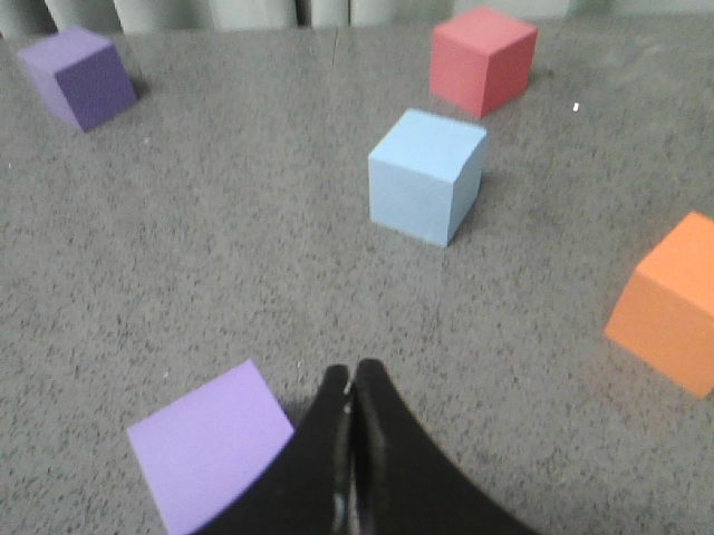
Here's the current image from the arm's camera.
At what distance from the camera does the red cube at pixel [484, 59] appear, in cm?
approximately 43.6 cm
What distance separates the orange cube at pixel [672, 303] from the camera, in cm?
approximately 27.6 cm
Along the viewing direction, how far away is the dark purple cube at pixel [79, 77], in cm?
approximately 46.5 cm
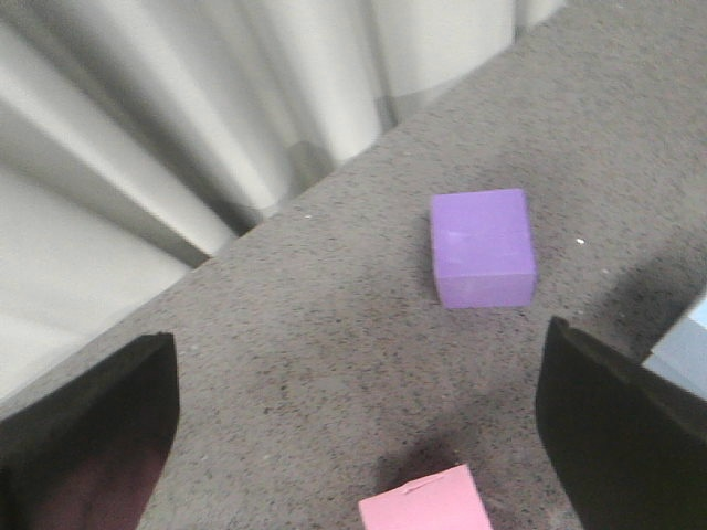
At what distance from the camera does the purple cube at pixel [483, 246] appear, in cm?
approximately 33.4 cm
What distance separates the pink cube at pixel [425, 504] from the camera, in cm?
approximately 27.6 cm
